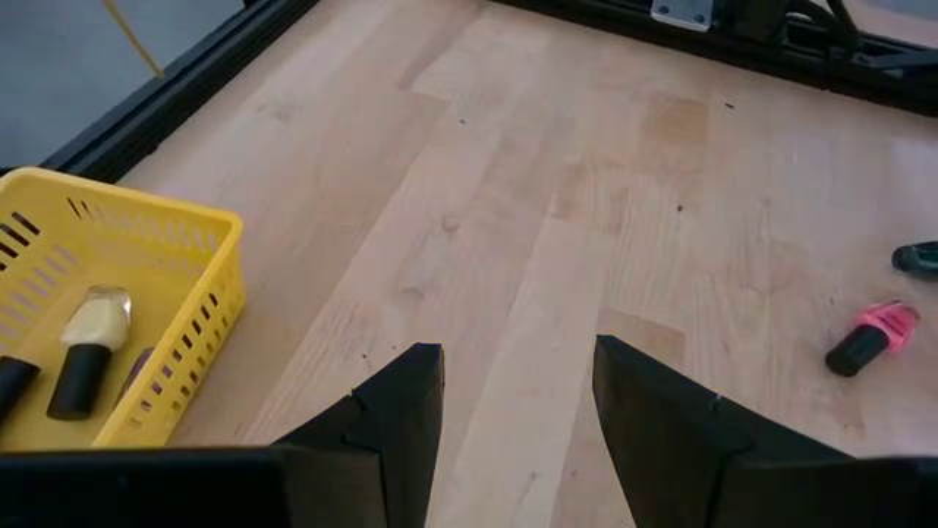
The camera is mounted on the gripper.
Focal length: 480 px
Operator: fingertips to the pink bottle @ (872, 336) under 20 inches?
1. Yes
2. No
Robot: 1
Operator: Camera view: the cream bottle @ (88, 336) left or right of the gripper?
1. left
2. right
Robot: 1
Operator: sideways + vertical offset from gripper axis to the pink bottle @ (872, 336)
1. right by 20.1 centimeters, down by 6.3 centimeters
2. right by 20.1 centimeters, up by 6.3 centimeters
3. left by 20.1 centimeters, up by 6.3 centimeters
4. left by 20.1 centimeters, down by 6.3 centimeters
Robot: 1
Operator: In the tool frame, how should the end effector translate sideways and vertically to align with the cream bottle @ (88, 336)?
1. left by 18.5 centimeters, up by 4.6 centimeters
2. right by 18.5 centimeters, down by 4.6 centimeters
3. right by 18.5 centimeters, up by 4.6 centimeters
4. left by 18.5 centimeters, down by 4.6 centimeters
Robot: 4
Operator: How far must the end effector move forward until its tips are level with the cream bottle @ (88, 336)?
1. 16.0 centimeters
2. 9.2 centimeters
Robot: 2
